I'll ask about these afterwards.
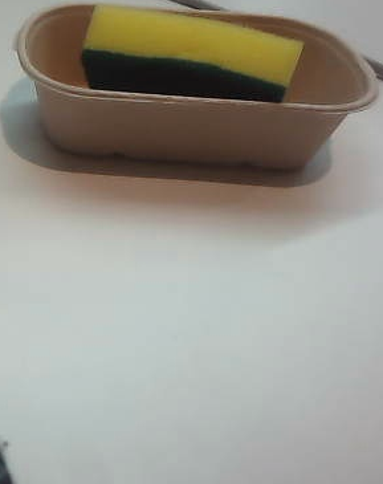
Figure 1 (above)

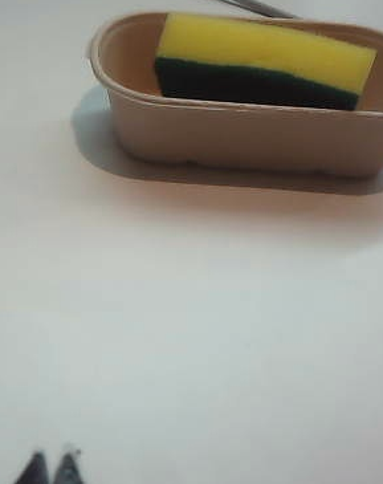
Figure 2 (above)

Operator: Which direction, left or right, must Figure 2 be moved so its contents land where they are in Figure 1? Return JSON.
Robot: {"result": "left"}
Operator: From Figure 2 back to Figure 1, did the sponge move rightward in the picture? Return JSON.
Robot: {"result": "no"}
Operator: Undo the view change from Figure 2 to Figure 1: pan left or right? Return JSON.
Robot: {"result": "left"}
